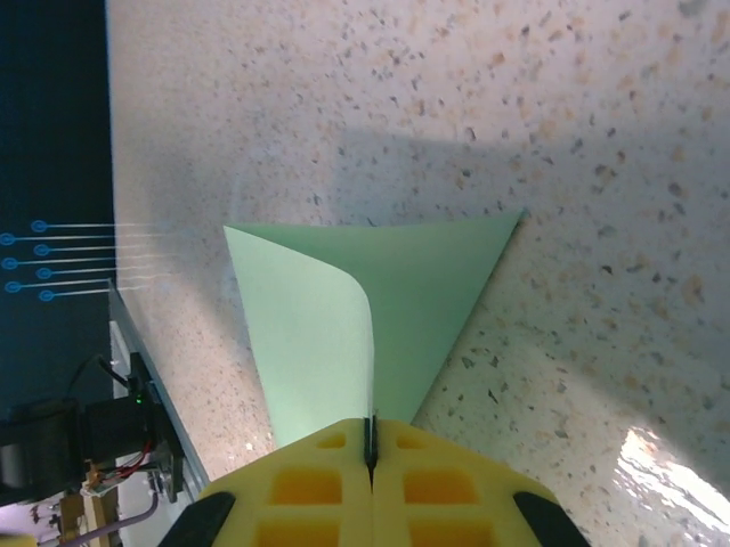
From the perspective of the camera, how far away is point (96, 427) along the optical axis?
0.44 m

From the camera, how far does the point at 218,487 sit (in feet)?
0.21

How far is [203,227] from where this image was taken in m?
0.32

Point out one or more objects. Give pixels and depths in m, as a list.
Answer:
- table (639, 137): 0.090 m
- paper (331, 319): 0.120 m

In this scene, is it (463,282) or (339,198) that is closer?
(463,282)

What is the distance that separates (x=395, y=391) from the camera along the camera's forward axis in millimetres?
127

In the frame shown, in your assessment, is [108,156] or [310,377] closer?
[310,377]

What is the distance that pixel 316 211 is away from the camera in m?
0.19

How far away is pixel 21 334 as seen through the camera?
67.3cm

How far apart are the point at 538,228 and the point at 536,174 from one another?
0.01 m

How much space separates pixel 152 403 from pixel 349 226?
412 millimetres

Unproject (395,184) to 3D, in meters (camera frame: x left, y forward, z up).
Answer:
(-0.010, 0.150, 0.032)

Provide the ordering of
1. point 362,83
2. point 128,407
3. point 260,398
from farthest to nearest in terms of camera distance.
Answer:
point 128,407 → point 260,398 → point 362,83

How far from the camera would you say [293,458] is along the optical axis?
0.07m

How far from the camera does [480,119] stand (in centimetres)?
12.0

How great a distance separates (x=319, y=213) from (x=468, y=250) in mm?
91

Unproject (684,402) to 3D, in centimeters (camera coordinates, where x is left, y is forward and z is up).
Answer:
(-6.3, 8.8, -2.5)

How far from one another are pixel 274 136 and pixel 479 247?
140 mm
